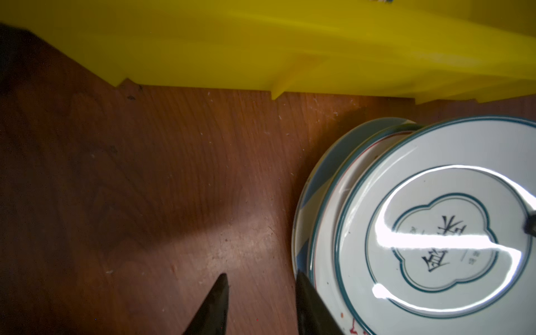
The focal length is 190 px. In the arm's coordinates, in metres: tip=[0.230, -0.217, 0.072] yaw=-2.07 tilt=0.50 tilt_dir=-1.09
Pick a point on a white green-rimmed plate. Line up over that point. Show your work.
White green-rimmed plate: pixel (434, 264)
Spot straight below the gripper: (239, 236)
Error right in the image ≈ 0.153 m
Error up in the image ≈ -0.022 m
Image right, in the arm's axes = (cos(yaw), sin(yaw)) = (cos(-2.07), sin(-2.07)) = (-0.479, -0.878)
Image up, in the arm's axes = (-sin(yaw), cos(yaw)) = (0.878, -0.479)
Move = error right × image right + error up × image up = 0.153 × (-0.479, -0.878) + (-0.022) × (0.878, -0.479) = (-0.093, -0.124) m
Target = tip + move = (0.230, -0.217) + (-0.093, -0.124) = (0.137, -0.341) m
Length of the move = √((-0.093)² + (-0.124)²) = 0.155 m
Lined up already (within 0.02 m)? 0.155 ≥ 0.02, so no
